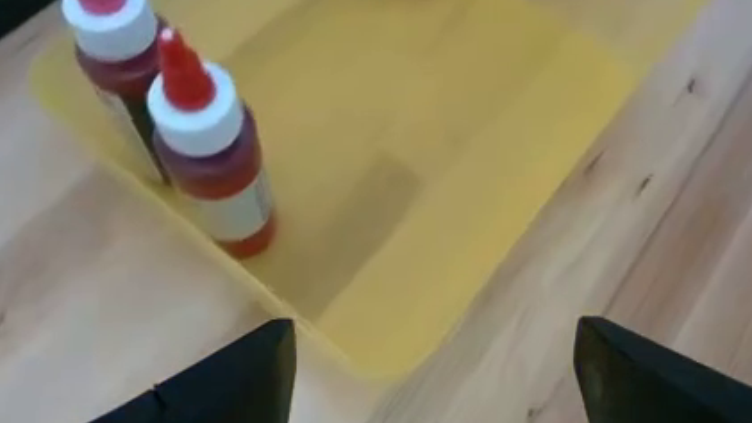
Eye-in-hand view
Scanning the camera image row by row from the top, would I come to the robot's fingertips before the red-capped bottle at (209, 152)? no
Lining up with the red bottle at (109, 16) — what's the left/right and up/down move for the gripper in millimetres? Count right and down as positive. (-100, -62)
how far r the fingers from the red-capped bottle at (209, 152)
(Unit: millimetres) 110
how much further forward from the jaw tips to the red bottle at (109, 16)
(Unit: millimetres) 103
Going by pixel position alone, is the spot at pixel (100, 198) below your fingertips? no
